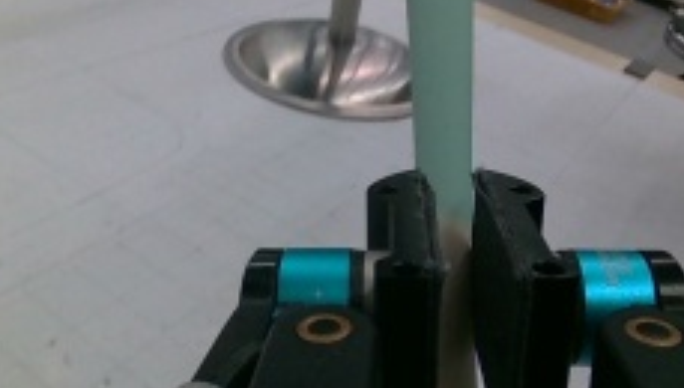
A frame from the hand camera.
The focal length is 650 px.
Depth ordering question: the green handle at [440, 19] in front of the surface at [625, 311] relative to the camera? Nope.
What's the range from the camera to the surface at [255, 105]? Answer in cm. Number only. 37.6
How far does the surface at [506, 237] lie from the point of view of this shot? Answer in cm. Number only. 8.2
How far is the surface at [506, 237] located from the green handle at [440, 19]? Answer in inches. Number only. 1.6
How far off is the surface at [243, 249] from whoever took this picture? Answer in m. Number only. 0.274
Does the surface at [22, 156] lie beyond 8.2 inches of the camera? Yep.
